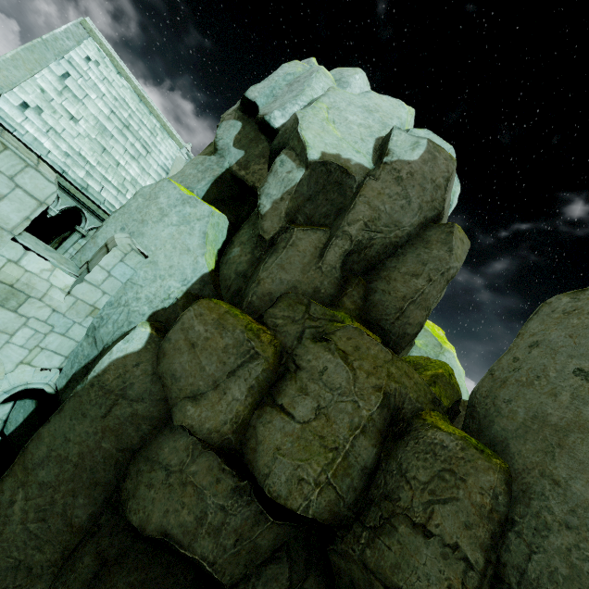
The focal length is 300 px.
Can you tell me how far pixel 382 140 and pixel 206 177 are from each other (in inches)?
200

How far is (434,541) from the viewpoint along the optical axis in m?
3.23

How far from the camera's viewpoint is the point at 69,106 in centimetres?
1068

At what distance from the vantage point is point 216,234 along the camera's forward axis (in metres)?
6.69

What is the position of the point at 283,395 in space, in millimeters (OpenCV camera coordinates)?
(-169, 1612, 4721)

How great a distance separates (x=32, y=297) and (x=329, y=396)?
16.3ft

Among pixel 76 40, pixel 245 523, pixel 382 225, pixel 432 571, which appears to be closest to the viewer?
pixel 432 571

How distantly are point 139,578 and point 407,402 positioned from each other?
4.48 m

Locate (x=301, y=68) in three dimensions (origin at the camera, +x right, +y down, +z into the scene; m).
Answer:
(0.23, -7.55, 9.89)

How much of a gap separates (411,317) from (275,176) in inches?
172

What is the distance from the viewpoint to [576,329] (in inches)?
146

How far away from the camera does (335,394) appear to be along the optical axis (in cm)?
425

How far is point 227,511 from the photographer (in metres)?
3.71

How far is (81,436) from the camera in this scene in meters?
4.65

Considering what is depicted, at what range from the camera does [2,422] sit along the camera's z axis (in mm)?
5737

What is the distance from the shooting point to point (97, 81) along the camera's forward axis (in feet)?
40.6

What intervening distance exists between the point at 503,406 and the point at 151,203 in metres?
7.07

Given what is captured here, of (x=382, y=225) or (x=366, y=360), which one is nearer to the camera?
(x=366, y=360)

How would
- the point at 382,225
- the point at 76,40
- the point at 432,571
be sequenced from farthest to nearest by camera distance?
the point at 76,40
the point at 382,225
the point at 432,571

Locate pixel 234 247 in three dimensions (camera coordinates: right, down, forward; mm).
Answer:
(-1376, -1079, 6829)

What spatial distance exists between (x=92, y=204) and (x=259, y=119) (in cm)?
635

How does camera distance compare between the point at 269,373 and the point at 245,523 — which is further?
the point at 269,373

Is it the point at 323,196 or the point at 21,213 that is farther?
the point at 323,196
